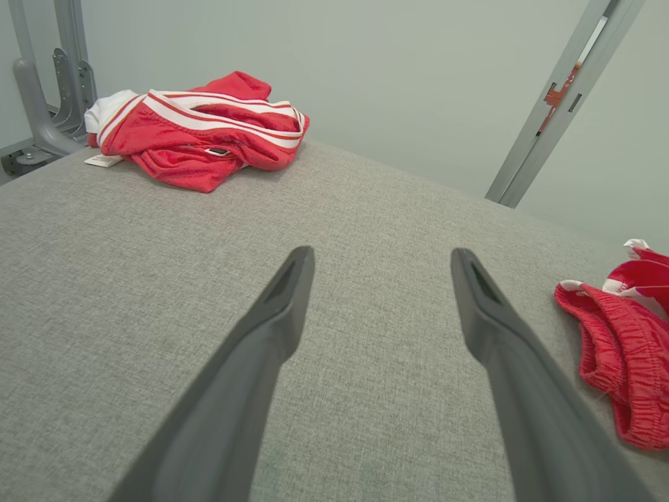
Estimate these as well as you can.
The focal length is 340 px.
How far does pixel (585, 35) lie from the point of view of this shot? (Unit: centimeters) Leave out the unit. 51.2
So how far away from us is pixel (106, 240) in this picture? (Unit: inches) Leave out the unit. 9.6
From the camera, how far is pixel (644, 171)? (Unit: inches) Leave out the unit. 23.5
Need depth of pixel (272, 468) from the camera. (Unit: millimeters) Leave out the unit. 163
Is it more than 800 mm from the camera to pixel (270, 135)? No
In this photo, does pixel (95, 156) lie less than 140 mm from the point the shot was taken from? No
